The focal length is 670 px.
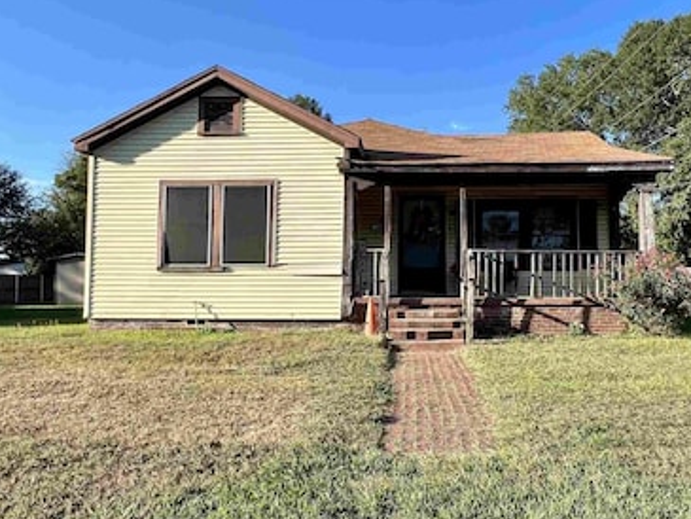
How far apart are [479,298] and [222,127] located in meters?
5.31

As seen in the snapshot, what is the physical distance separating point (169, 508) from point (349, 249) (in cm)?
812

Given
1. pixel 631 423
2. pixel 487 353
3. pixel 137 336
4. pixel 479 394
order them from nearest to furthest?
pixel 631 423 → pixel 479 394 → pixel 487 353 → pixel 137 336

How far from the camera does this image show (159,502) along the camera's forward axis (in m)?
3.56

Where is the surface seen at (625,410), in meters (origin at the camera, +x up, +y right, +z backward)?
(-1.25, 2.33, -5.38)

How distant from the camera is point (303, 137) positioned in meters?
11.6

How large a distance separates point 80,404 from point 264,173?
628 centimetres

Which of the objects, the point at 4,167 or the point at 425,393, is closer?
the point at 425,393

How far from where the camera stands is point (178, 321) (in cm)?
1173

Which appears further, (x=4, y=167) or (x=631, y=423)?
(x=4, y=167)

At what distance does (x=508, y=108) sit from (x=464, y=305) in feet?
133

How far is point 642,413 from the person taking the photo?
5.25 m

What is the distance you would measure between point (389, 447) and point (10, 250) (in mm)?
45373

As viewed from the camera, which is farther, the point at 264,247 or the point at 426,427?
the point at 264,247

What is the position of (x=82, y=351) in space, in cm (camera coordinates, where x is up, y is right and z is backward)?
(-122, -346, -910)

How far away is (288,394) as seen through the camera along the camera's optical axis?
639 centimetres

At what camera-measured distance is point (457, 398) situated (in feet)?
20.6

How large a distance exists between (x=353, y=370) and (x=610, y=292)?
202 inches

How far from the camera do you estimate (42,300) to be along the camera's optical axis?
3271 cm

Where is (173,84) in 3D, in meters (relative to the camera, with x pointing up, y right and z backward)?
(2.99, -2.92, -11.67)

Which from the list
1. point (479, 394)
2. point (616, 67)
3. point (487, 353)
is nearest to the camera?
point (479, 394)

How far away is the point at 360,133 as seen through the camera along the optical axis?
14631mm

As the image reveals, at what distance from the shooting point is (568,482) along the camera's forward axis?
3661mm
